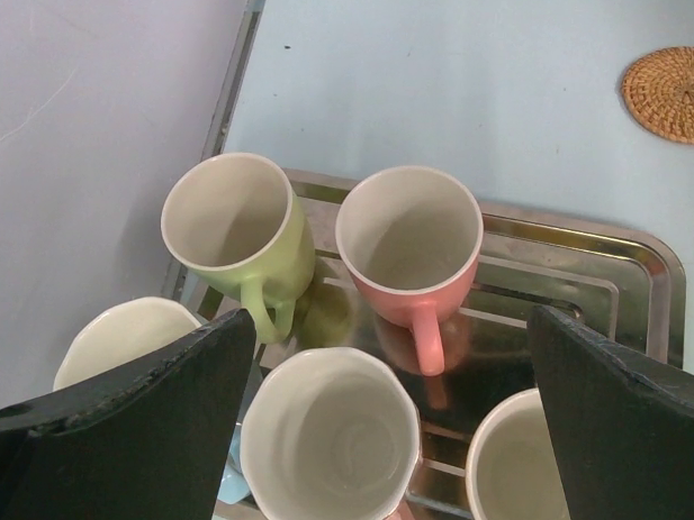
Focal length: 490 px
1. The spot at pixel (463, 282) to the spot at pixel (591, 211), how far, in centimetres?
Around 16.8 centimetres
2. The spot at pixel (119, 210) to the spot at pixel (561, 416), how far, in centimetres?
Around 38.0 centimetres
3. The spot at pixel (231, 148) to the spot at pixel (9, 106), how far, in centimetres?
Around 17.3 centimetres
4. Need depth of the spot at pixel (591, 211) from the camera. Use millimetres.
Around 360 millimetres
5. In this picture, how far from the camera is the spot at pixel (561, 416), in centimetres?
Around 11.6 centimetres
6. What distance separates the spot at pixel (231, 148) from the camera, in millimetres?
Around 454 millimetres
